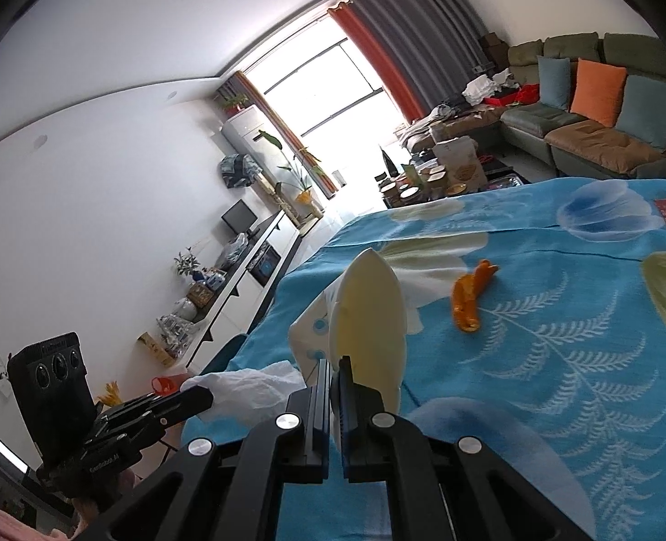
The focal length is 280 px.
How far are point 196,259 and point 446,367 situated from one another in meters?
2.455

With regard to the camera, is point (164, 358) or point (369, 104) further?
point (369, 104)

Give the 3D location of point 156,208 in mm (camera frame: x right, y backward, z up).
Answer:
(-1545, -2070, 581)

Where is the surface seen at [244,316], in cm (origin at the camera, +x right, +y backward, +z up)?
(-67.9, -205.0, -34.6)

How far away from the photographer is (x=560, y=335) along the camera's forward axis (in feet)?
0.441

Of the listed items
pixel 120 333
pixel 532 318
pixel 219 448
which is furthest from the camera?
pixel 120 333

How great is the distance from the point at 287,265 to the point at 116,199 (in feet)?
5.753

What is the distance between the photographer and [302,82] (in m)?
3.291

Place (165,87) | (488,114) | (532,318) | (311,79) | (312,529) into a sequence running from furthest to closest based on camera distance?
1. (311,79)
2. (165,87)
3. (488,114)
4. (532,318)
5. (312,529)

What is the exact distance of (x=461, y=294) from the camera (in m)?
0.201

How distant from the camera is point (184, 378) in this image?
1504 millimetres

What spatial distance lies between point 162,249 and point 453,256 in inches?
91.61

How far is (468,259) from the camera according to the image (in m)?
0.244

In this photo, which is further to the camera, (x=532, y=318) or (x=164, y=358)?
(x=164, y=358)

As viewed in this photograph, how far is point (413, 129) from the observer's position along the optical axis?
244.3cm

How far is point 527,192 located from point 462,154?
81.3cm

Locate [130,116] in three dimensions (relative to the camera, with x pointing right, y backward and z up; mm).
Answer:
(-2078, -2005, 1678)

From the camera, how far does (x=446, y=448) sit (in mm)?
65

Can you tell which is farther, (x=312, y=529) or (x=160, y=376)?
(x=160, y=376)

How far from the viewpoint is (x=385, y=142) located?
370.8 cm

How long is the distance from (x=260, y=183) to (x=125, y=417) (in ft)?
10.999

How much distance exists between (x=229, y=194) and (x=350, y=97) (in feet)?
6.905

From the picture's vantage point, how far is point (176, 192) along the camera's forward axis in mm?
2329
